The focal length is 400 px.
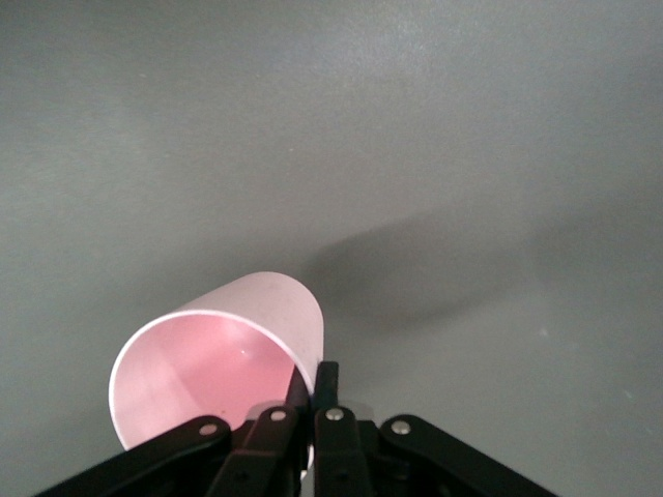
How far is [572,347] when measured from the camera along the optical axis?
0.279 meters

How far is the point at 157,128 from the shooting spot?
0.780 ft

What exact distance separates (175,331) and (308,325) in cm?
6.5

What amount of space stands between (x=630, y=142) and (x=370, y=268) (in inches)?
7.02

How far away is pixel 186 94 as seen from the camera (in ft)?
0.766

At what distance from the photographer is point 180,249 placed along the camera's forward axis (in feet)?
0.842

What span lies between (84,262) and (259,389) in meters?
0.147

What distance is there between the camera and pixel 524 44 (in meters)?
0.230

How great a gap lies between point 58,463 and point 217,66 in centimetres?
30.6

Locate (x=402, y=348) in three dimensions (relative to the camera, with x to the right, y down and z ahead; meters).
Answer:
(0.047, 0.068, 0.277)

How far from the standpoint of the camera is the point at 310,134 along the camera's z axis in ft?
0.788

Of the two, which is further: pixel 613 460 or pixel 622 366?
pixel 613 460

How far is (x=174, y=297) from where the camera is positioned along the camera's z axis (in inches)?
10.42

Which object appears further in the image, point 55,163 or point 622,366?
point 622,366

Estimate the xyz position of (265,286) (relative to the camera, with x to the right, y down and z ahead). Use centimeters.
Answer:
(-3.0, 1.6, 17.7)

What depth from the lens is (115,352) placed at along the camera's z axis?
0.274m

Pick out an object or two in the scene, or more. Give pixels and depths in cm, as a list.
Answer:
- cup [223, 357]: 20.9 cm

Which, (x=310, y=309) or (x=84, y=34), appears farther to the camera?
(x=84, y=34)
